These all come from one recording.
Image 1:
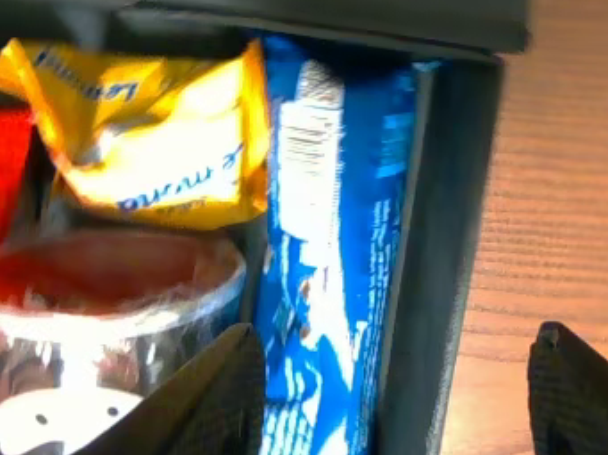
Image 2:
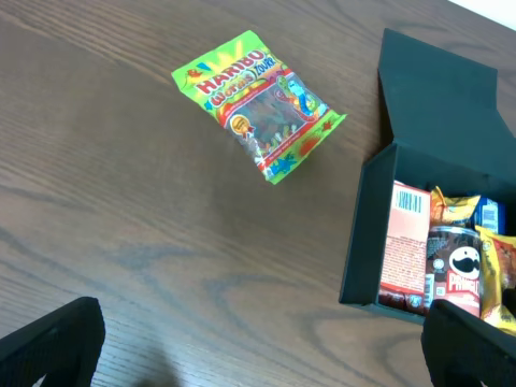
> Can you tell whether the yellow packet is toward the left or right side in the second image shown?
right
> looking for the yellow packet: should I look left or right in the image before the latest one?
left
